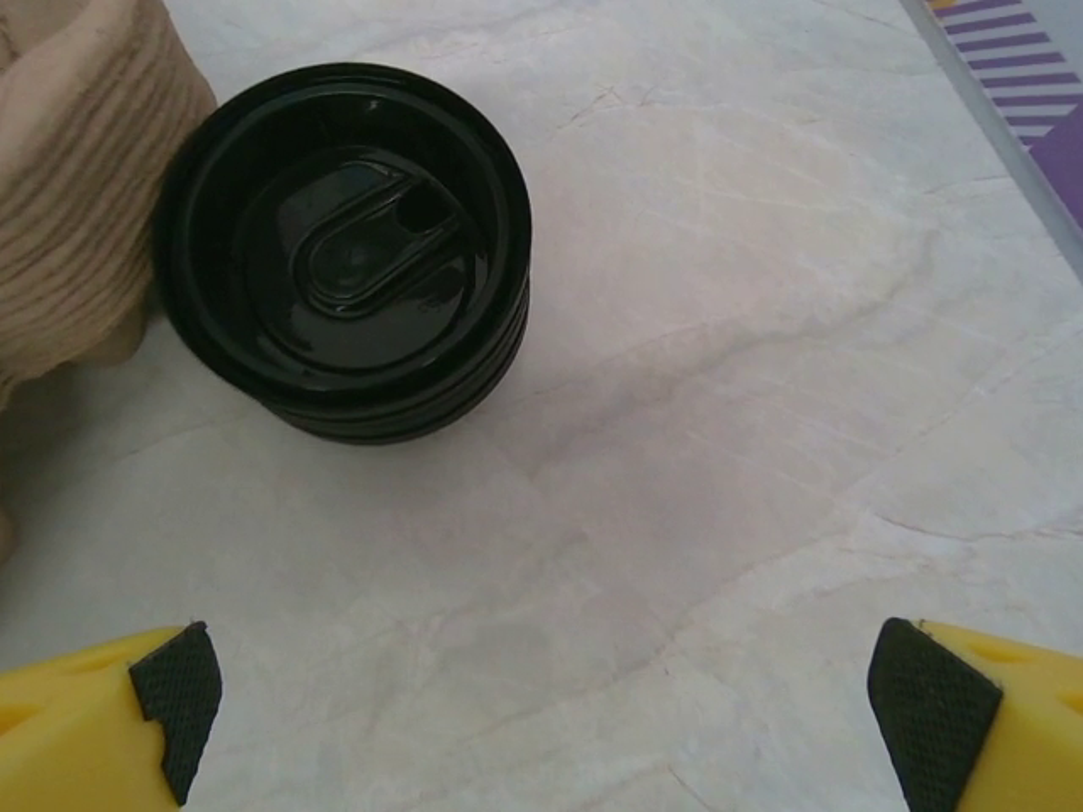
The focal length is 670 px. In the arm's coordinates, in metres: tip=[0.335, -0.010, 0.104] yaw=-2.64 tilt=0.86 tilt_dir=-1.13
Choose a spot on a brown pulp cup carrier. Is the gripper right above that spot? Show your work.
Brown pulp cup carrier: at (76, 186)
Where the gripper would land: (517, 672)
Gap right in the image ≈ -0.095 m
Gap up in the image ≈ 0.092 m
Image right, in the arm's axes = (cos(yaw), sin(yaw)) = (cos(-2.64), sin(-2.64)) = (-0.877, -0.481)
Image up, in the arm's axes = (-sin(yaw), cos(yaw)) = (0.481, -0.877)
Move = gap right × image right + gap up × image up = -0.095 × (-0.877, -0.481) + 0.092 × (0.481, -0.877) = (0.128, -0.035) m
Goal = tip + move = (0.335, -0.010) + (0.128, -0.035) = (0.463, -0.045) m
Length of the move = √(0.128² + (-0.035)²) = 0.133 m
Lined up (within 0.02 m)? 0.133 ≥ 0.02, so no
